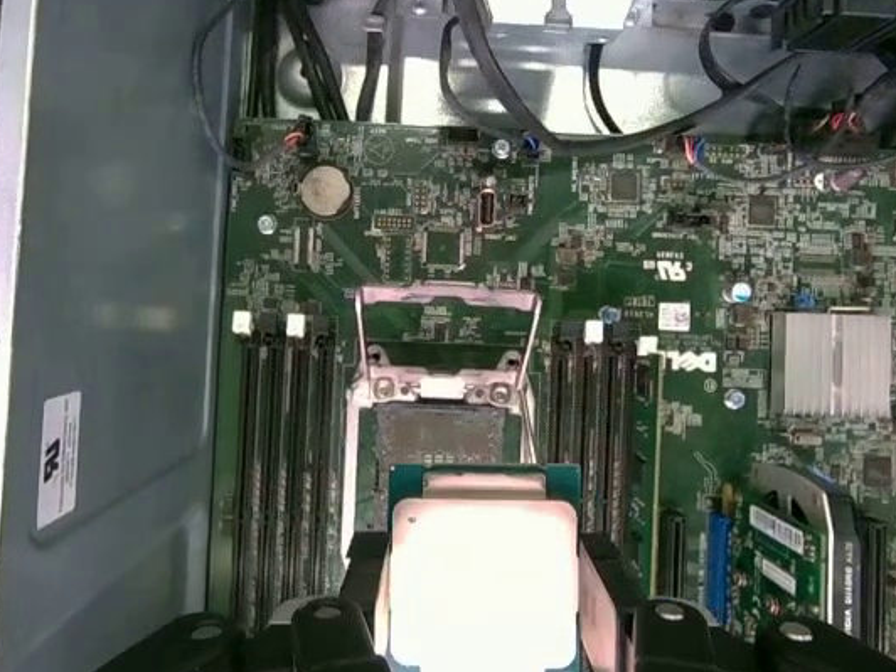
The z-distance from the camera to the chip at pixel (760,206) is 11 in.
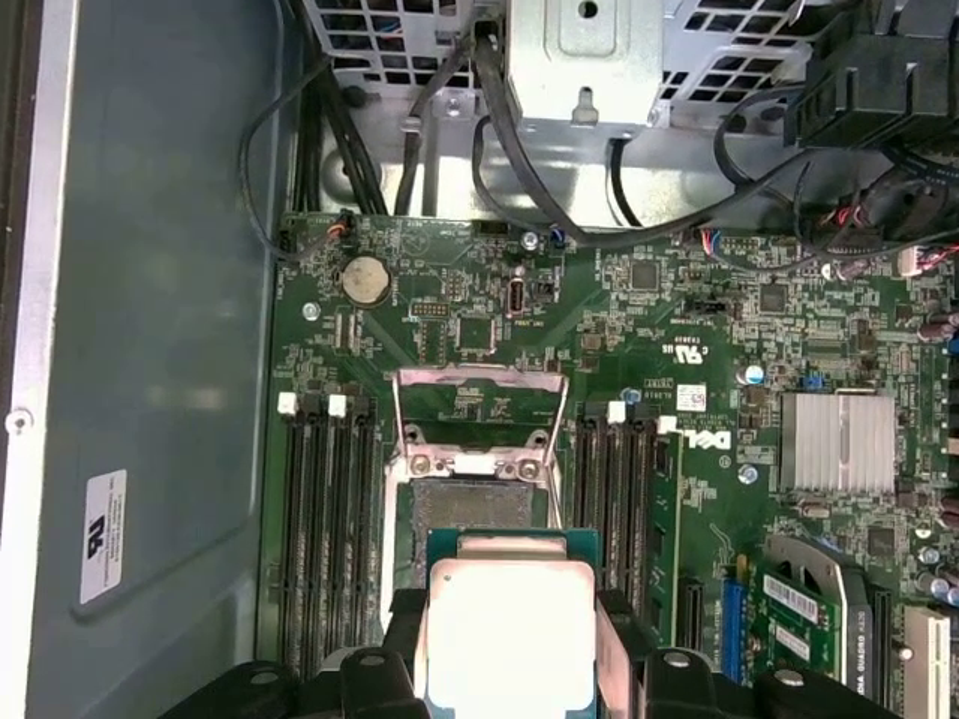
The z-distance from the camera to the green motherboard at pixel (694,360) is 10 in.
